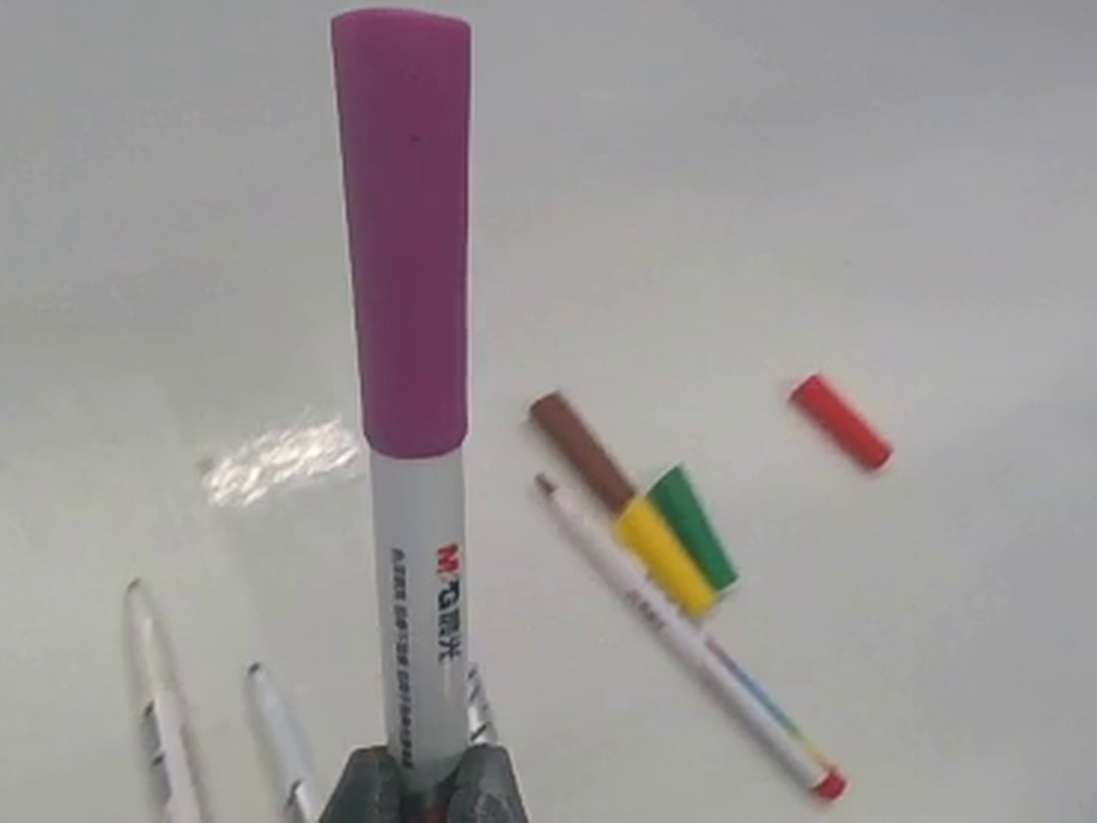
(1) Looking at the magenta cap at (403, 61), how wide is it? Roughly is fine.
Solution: Approximately 0.01 m
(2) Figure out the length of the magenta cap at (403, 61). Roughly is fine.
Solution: Approximately 0.04 m
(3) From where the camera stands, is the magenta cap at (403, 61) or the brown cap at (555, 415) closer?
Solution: The magenta cap
